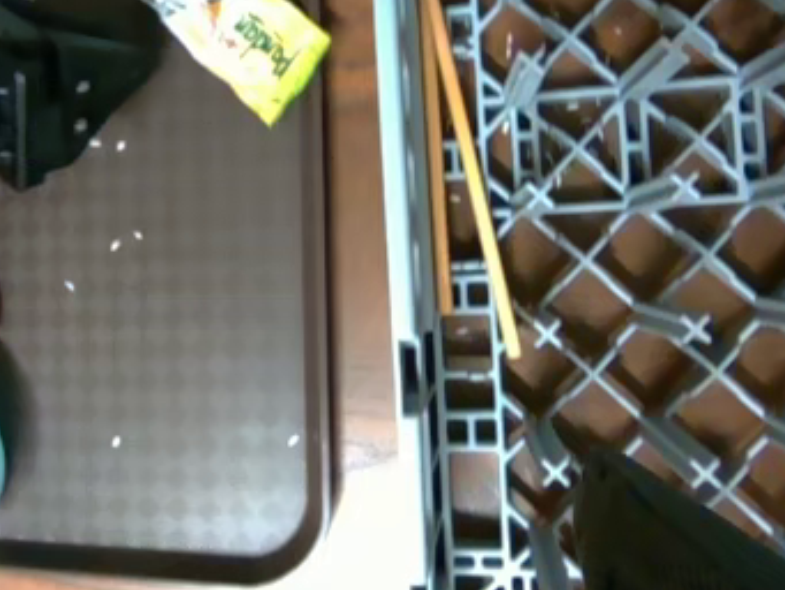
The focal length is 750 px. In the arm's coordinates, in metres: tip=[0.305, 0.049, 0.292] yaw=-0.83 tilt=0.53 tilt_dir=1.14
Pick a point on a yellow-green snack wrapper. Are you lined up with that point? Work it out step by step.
Yellow-green snack wrapper: pixel (240, 26)
Spot straight below the gripper: (404, 358)
Error right in the picture ~ -0.090 m
Error up in the picture ~ 0.164 m
Picture right, in the arm's axes = (cos(yaw), sin(yaw)) = (cos(-0.83), sin(-0.83)) = (0.675, -0.738)
Picture up, in the arm's axes = (-sin(yaw), cos(yaw)) = (0.738, 0.675)
Move = error right * picture right + error up * picture up = -0.090 * (0.675, -0.738) + 0.164 * (0.738, 0.675) = (0.060, 0.177) m
Target = tip + move = (0.305, 0.049) + (0.060, 0.177) = (0.365, 0.226) m
Length of the move = sqrt(0.060**2 + 0.177**2) = 0.187 m
Lined up (within 0.02 m)? 0.187 >= 0.02, so no
